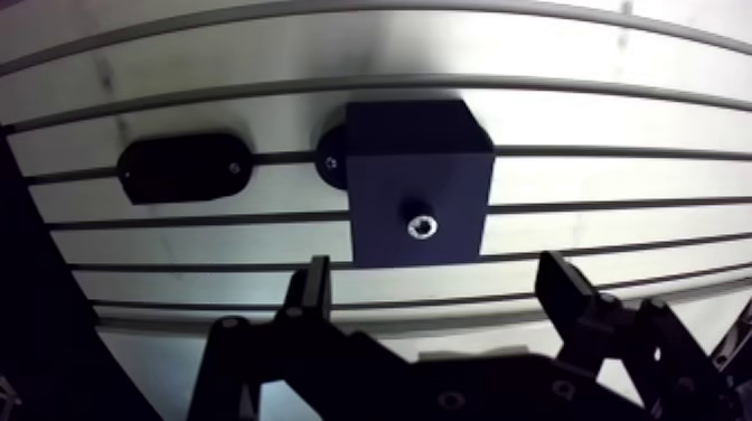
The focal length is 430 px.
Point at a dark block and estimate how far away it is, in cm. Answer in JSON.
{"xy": [416, 179], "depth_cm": 21.4}
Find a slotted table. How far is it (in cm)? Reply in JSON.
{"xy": [627, 122], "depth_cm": 26.5}
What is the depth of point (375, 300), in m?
0.369
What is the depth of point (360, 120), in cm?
23.9
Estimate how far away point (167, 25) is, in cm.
23.0
